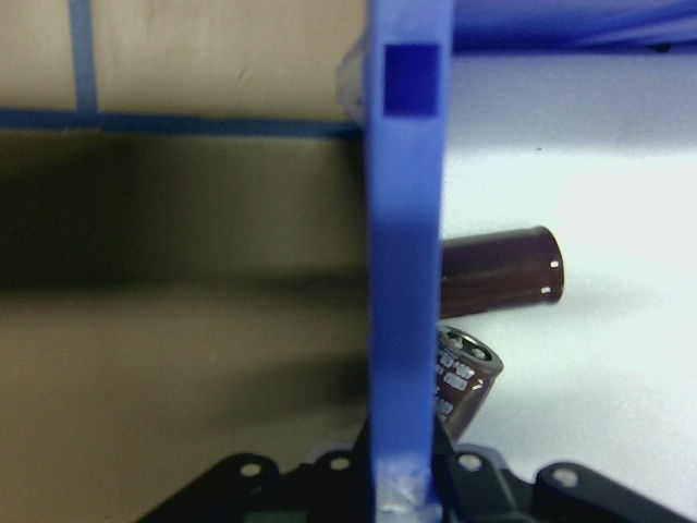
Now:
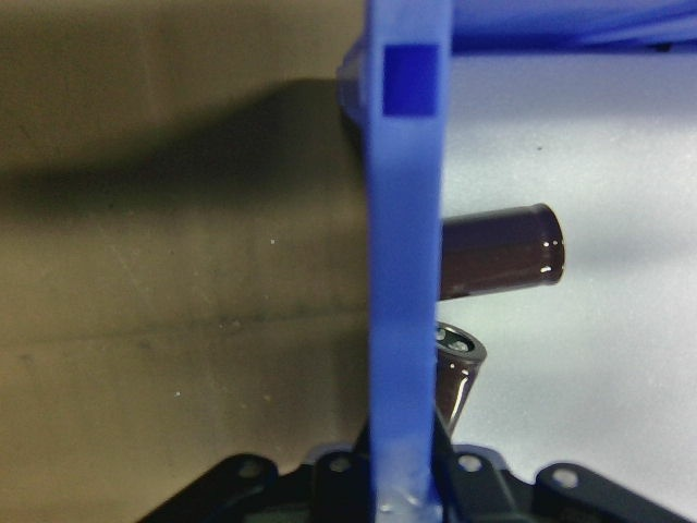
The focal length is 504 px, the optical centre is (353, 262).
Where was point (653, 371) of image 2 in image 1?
out of view
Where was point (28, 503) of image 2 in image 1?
out of view
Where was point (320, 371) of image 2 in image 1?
hidden
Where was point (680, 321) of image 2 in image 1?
out of view
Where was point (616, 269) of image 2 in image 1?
out of view
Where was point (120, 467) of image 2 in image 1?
out of view
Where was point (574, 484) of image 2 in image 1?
on the gripper
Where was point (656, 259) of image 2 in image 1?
out of view
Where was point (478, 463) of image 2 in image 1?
on the gripper
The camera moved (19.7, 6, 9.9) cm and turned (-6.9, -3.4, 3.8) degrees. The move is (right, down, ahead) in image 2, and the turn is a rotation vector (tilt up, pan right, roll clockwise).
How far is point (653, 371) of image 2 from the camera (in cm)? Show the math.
Same point in image 1: out of view, so can't triangulate
Depth by eye ~ 30.3 cm
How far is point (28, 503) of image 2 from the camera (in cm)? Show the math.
Same point in image 1: out of view, so can't triangulate
Depth by eye ~ 28.1 cm
